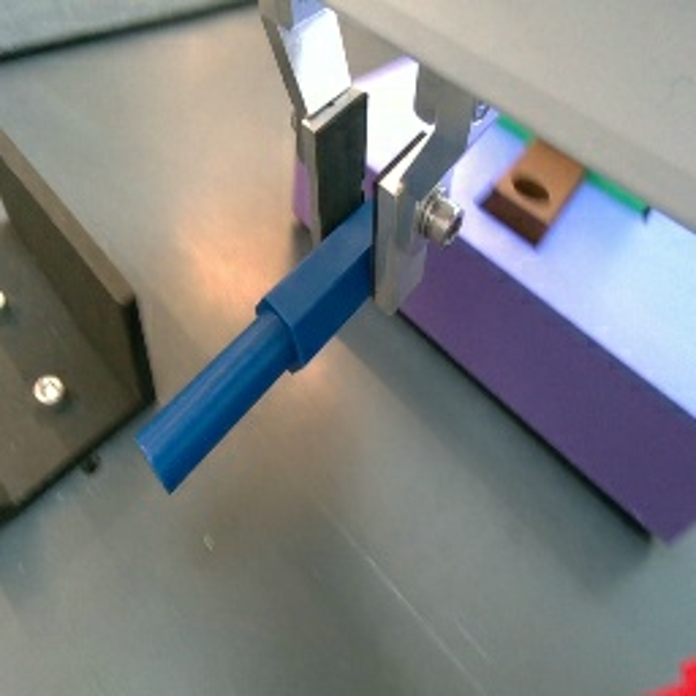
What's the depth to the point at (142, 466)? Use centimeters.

16.9 centimeters

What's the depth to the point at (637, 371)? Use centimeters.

16.3 centimeters

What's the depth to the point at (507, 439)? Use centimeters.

20.6 centimeters

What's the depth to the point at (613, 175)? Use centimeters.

6.3 centimeters

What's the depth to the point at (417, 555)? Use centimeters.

16.9 centimeters

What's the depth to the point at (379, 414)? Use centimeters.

20.1 centimeters

